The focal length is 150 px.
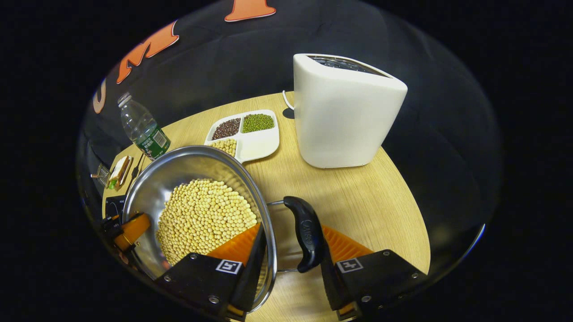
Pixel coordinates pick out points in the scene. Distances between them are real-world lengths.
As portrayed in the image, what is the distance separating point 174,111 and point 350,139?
59.9 cm

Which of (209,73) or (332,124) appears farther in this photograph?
(209,73)

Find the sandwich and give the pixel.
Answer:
[120,170]

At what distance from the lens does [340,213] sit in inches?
6.81

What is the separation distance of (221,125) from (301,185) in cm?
24.3

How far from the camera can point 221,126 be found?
0.297 m

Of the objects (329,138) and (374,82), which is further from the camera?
(329,138)

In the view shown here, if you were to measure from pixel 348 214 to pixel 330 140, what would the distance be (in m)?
0.114

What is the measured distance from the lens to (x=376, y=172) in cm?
20.7

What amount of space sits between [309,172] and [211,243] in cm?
18.9

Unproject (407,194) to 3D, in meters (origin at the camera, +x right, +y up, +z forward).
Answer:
(0.202, -0.057, 0.173)

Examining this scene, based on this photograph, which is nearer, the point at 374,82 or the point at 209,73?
the point at 374,82

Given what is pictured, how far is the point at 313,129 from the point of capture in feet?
0.519

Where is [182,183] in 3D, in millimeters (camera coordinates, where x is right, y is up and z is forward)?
(-184, -37, 200)

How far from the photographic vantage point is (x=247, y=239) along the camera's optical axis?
10.4 centimetres

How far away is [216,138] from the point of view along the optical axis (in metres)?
0.270

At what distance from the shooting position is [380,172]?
20.6 cm

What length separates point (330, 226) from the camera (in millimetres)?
164
